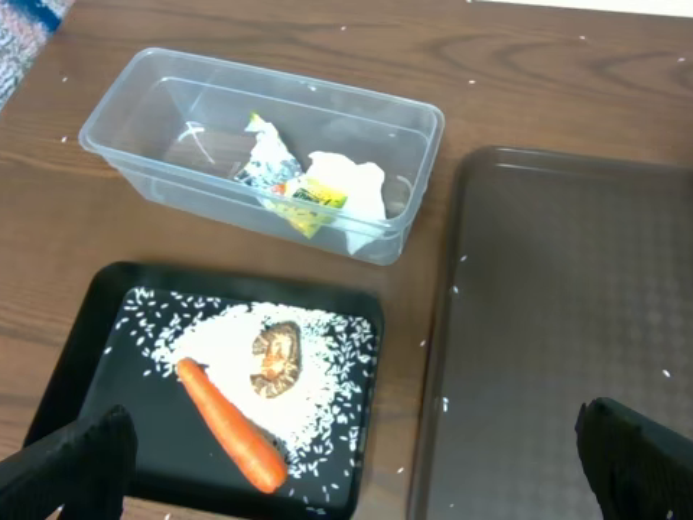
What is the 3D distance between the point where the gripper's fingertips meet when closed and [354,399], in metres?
0.317

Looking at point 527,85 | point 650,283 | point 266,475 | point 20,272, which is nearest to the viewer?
point 266,475

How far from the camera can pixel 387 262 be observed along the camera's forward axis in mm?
450

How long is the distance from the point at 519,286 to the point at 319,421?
0.217 m

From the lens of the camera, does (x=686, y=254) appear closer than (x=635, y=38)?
Yes

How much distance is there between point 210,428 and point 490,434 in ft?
0.767

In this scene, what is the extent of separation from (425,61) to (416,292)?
30.3 centimetres

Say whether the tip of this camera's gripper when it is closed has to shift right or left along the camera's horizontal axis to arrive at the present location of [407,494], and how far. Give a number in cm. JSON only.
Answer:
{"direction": "right", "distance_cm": 4.7}

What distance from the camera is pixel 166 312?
1.474 feet

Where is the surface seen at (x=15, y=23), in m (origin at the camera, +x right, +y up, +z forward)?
(-0.420, 0.299, 0.598)

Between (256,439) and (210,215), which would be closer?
(256,439)

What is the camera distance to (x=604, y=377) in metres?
0.391

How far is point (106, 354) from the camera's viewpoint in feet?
1.433

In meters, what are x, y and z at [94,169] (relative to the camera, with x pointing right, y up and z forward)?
(-0.287, 0.103, 0.537)

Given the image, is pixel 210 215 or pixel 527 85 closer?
pixel 210 215

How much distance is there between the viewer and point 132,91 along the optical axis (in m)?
0.471

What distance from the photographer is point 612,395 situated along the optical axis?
0.385m

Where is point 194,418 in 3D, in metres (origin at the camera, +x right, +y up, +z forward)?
(-0.130, -0.136, 0.404)

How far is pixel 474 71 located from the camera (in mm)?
555

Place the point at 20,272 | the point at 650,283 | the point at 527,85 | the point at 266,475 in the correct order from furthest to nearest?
the point at 527,85 → the point at 20,272 → the point at 650,283 → the point at 266,475

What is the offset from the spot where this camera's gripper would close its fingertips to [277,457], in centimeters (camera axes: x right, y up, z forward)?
(-5.5, -12.2, 27.6)

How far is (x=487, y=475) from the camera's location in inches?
14.47

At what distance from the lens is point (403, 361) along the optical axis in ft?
1.358

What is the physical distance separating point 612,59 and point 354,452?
530 mm

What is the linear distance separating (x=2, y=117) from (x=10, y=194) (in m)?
0.125

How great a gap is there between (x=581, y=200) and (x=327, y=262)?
26.3 cm

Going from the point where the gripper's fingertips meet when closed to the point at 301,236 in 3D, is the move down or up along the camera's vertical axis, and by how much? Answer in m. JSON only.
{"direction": "up", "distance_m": 0.056}
